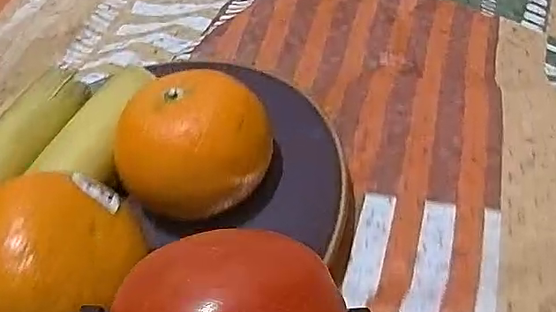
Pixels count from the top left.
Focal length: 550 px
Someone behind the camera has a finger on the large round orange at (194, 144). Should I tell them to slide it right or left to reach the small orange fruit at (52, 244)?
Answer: Left
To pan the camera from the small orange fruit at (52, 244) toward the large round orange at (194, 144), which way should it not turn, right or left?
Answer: Left
